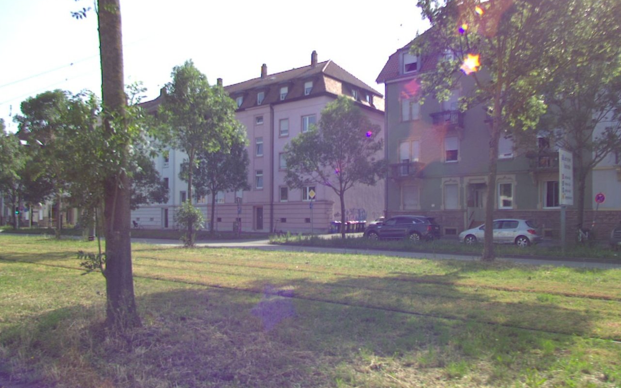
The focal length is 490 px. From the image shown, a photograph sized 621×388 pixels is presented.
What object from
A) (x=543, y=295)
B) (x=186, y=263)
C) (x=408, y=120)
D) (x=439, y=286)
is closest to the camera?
(x=543, y=295)

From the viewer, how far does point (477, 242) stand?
2415 cm

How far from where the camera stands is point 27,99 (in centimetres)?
2792

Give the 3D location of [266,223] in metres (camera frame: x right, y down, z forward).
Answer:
(-4.23, 2.77, 46.30)

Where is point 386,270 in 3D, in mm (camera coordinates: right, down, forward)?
(1900, 1875, 12209)

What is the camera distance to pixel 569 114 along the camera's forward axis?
21.5 meters

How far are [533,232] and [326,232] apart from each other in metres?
20.2

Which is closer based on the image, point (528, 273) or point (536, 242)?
point (528, 273)

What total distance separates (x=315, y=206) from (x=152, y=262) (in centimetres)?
2936

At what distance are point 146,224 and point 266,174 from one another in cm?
2077

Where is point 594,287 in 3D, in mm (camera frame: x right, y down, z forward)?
(5171, 1661, 8958)

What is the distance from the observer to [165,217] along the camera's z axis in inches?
2236

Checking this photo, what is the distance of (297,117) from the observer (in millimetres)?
44864

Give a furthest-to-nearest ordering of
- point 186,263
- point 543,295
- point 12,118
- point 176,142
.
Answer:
point 176,142, point 12,118, point 186,263, point 543,295

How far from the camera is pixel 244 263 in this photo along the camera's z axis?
13.9m

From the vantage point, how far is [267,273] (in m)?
11.1

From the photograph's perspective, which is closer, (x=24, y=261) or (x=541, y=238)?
(x=24, y=261)

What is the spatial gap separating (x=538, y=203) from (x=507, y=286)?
84.1 ft

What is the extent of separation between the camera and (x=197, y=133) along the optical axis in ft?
66.9

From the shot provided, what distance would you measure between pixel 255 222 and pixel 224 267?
3523 cm

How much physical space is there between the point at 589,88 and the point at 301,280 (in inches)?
692

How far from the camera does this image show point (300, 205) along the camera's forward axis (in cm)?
4413

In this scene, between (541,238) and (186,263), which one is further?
(541,238)
